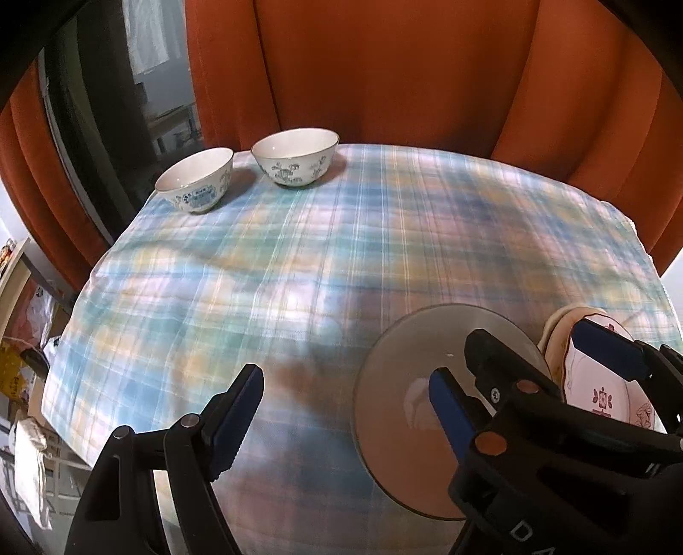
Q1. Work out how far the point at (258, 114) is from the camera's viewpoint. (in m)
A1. 0.390 meters

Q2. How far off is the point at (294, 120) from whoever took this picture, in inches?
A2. 16.3 inches

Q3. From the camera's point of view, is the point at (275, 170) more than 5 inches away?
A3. yes

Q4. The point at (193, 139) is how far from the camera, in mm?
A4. 1767 millimeters

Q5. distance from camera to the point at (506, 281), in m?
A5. 0.256 meters

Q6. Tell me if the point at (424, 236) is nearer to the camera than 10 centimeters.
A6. no

